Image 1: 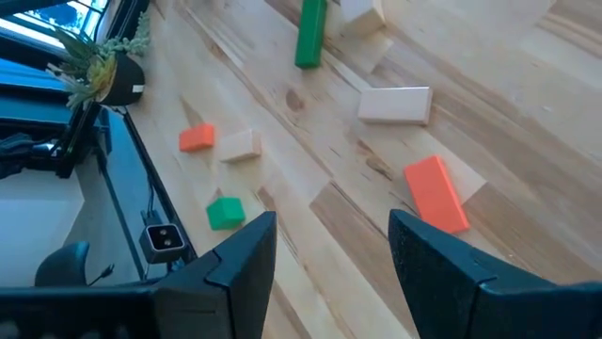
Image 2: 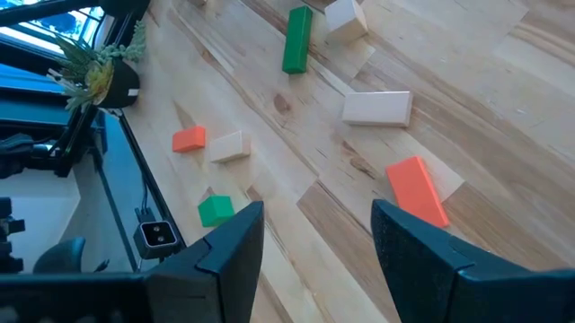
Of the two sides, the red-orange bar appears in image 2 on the left.
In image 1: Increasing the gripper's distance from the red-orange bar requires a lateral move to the left.
